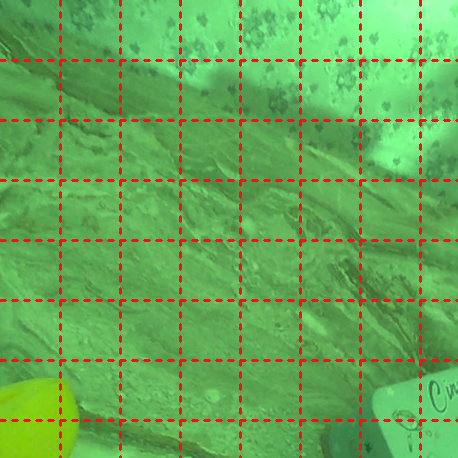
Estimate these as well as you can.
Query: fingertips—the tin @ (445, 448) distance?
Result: 25.9 cm
